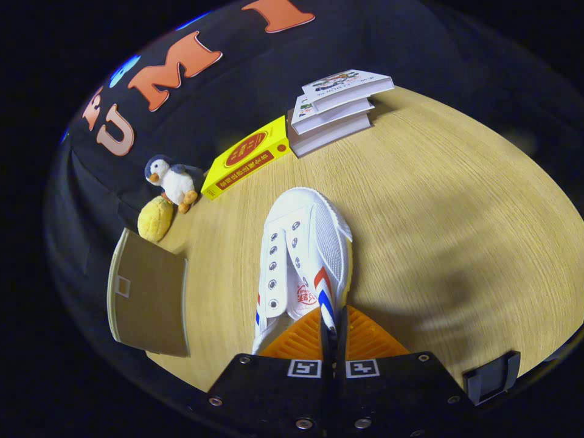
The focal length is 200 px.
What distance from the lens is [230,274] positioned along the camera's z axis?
0.294m

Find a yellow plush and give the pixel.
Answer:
(155, 218)

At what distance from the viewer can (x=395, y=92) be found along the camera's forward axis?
36.9 centimetres

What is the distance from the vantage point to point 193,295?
1.064 feet

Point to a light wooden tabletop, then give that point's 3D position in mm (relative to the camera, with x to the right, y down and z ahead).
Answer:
[455,207], at (169, -17, 157)

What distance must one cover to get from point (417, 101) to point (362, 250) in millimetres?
405

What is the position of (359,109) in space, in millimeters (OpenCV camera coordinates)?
(108, -231, 295)

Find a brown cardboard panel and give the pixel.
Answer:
(148, 295)

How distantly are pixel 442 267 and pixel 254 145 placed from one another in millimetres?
468

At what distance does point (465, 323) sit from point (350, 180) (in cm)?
24.1

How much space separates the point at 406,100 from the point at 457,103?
403mm

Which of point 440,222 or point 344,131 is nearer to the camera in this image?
point 440,222

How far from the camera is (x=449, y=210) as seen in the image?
16.0 centimetres

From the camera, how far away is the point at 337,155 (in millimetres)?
316

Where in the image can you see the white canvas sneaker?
(303, 256)

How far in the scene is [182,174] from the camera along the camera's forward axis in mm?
531

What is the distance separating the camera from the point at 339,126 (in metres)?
0.323

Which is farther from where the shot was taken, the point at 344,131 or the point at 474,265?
the point at 344,131

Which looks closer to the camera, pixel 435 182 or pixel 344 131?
pixel 435 182

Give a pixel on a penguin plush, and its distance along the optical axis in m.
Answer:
(172, 179), 0.522 m

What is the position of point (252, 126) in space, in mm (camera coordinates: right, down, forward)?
(-161, -381, 650)

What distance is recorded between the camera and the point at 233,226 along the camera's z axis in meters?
0.362

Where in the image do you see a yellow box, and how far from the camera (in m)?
(247, 158), 0.421 m
